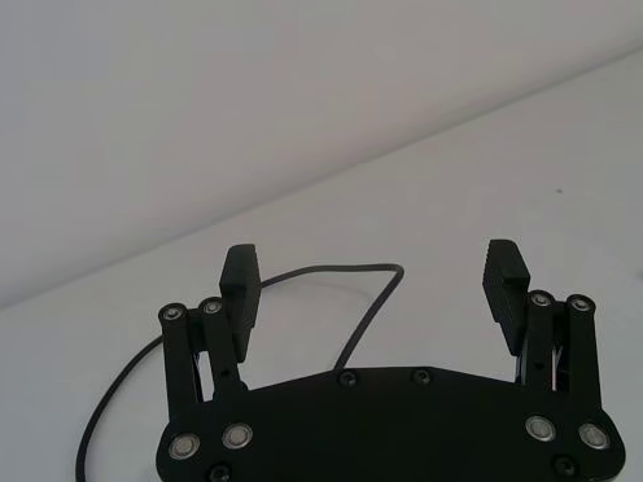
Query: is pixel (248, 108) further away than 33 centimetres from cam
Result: Yes
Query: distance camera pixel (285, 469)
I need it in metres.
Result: 0.099 metres
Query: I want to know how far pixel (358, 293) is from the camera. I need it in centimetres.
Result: 36.9 centimetres
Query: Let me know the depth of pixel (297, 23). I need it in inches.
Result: 17.6 inches
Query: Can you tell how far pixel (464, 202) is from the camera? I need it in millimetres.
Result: 437 millimetres
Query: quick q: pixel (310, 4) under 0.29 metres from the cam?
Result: No
